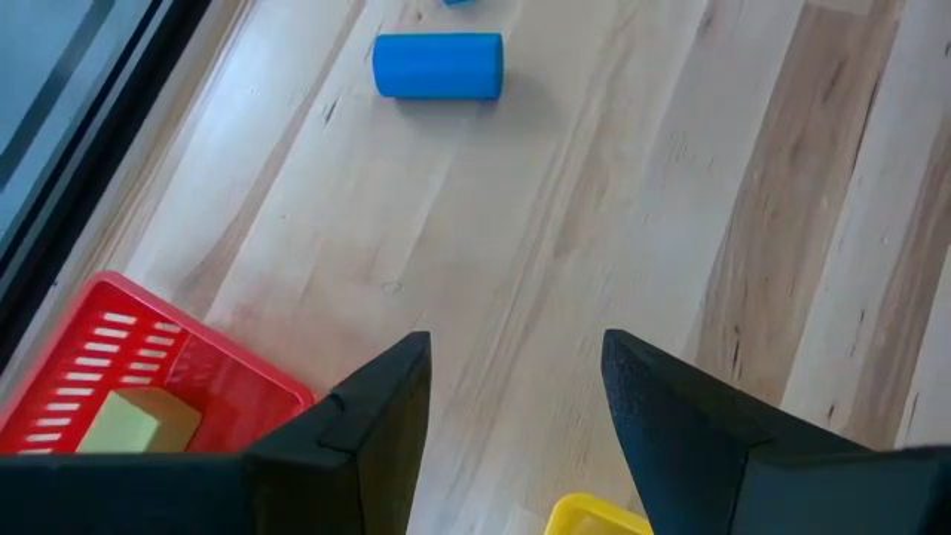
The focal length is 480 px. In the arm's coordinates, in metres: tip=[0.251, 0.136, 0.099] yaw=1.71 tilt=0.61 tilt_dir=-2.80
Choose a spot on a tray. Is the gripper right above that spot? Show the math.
Tray: at (141, 370)
Going straight down, the gripper lands at: (538, 375)
Error right in the image ≈ -0.190 m
Error up in the image ≈ 0.003 m
Image right, in the arm's axes = (cos(yaw), sin(yaw)) = (cos(1.71), sin(1.71)) = (-0.139, 0.990)
Image up, in the arm's axes = (-sin(yaw), cos(yaw)) = (-0.990, -0.139)
Move = error right × image right + error up × image up = -0.190 × (-0.139, 0.990) + 0.003 × (-0.990, -0.139) = (0.023, -0.189) m
Target = tip + move = (0.251, 0.136) + (0.023, -0.189) = (0.274, -0.053) m
Length of the move = √(0.023² + (-0.189)²) = 0.190 m
Lined up (within 0.02 m)? 0.190 ≥ 0.02, so no
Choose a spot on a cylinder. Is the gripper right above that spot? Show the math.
Cylinder: at (439, 66)
Going straight down, the gripper lands at: (538, 375)
Error right in the image ≈ -0.041 m
Error up in the image ≈ 0.145 m
Image right, in the arm's axes = (cos(yaw), sin(yaw)) = (cos(1.71), sin(1.71)) = (-0.139, 0.990)
Image up, in the arm's axes = (-sin(yaw), cos(yaw)) = (-0.990, -0.139)
Move = error right × image right + error up × image up = -0.041 × (-0.139, 0.990) + 0.145 × (-0.990, -0.139) = (-0.138, -0.061) m
Target = tip + move = (0.251, 0.136) + (-0.138, -0.061) = (0.113, 0.075) m
Length of the move = √((-0.138)² + (-0.061)²) = 0.151 m
Lined up (within 0.02 m)? 0.151 ≥ 0.02, so no
